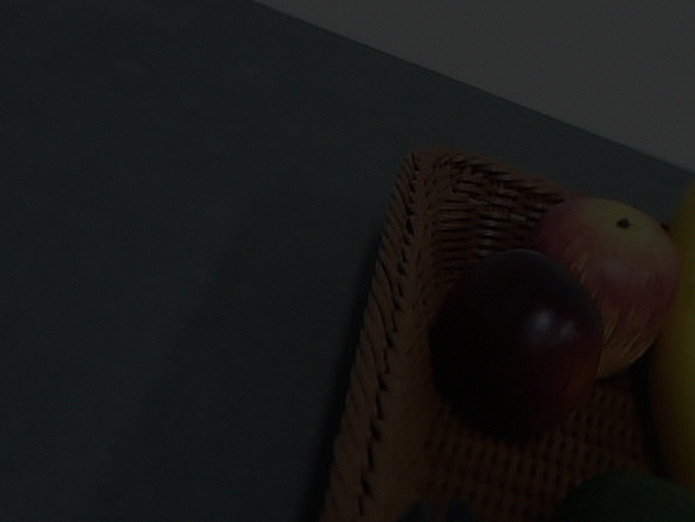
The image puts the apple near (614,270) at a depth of 333 mm.
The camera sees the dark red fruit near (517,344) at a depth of 291 mm.
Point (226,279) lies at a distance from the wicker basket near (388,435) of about 163 mm.
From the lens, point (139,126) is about 455 mm away.
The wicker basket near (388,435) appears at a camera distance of 219 mm.
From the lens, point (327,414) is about 313 mm away.
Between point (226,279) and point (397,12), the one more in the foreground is point (226,279).
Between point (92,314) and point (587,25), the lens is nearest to point (92,314).
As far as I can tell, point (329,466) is 291 mm from the camera.
